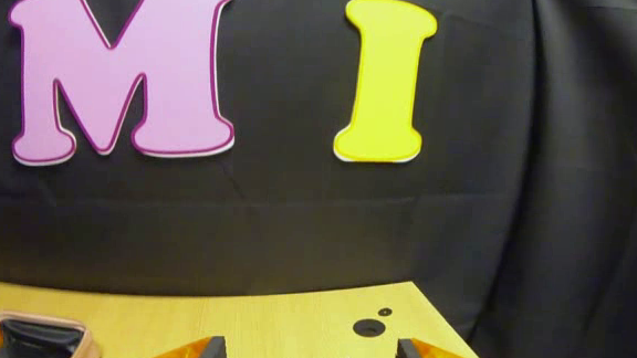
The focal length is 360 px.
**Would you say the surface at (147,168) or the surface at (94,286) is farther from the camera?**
The surface at (94,286)

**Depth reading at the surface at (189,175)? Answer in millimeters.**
519 mm

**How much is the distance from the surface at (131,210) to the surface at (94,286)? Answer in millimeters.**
246 mm

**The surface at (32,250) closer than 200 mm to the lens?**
Nope

